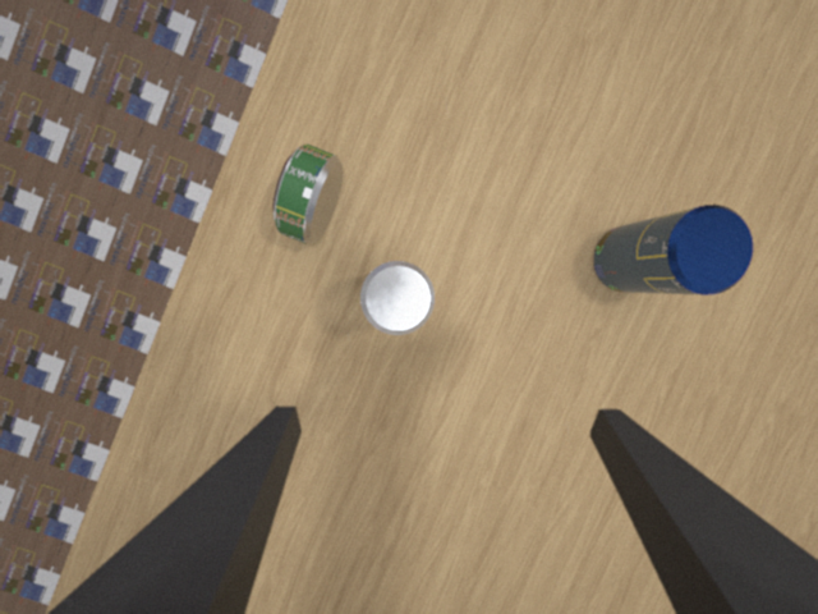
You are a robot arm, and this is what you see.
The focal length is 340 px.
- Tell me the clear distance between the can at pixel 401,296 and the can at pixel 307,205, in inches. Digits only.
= 2.6
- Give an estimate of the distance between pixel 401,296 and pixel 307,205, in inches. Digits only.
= 4.6
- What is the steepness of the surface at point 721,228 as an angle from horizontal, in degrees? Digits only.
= 0
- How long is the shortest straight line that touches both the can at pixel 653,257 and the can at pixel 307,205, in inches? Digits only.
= 11.0
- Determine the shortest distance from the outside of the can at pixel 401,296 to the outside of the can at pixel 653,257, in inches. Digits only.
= 7.7
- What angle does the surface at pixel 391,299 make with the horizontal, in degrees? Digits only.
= 0
